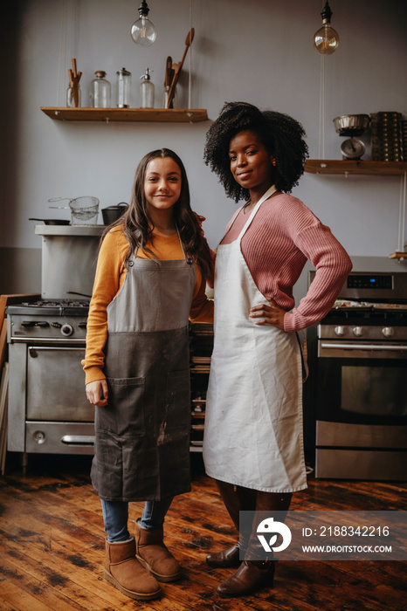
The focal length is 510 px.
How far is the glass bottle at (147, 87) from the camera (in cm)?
317.4
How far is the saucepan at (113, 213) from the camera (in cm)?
310.2
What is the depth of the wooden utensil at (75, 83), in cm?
318.6
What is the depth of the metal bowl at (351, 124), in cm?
309.2
